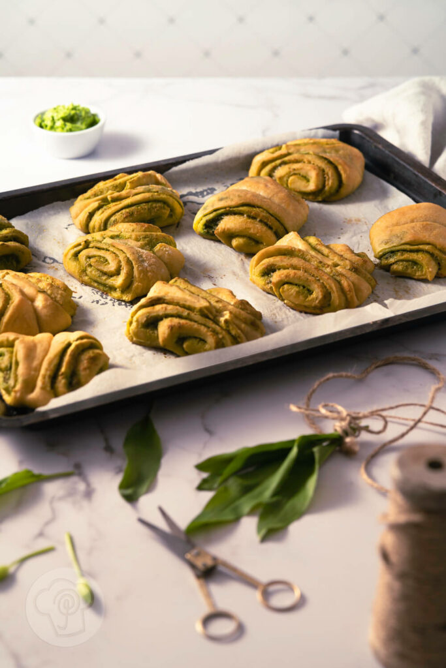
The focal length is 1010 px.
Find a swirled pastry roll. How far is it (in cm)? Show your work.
Position in the image: (192, 318)
Opposite edges: (130, 317), (260, 320)
Size in pixels = √((260 − 130)² + (320 − 317)²) = 130 px
Physical size ≈ 10.6 cm
Depth = focal length × physical size / size in pixels = 1010 × 10.6 / 130 = 82.4 cm
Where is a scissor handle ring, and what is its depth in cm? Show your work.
Position in the image: (277, 583)
Opposite edges: (256, 593), (300, 596)
Size in pixels = √((300 − 256)² + (596 − 593)²) = 44 px
Physical size ≈ 2.6 cm
Depth = focal length × physical size / size in pixels = 1010 × 2.6 / 44 = 59.7 cm
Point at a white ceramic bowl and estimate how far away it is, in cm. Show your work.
Position in the image: (70, 139)
Opposite edges: (37, 142), (102, 133)
Size in pixels = √((102 − 37)² + (142 − 133)²) = 66 px
Physical size ≈ 7.2 cm
Depth = focal length × physical size / size in pixels = 1010 × 7.2 / 66 = 110.2 cm
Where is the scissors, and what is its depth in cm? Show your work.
Position in the image: (206, 567)
Opposite edges: (139, 517), (285, 610)
Size in pixels = √((285 − 139)² + (610 − 517)²) = 173 px
Physical size ≈ 10.5 cm
Depth = focal length × physical size / size in pixels = 1010 × 10.5 / 173 = 61.3 cm
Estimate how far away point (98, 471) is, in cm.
68.6
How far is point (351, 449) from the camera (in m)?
0.688
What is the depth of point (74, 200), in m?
1.013
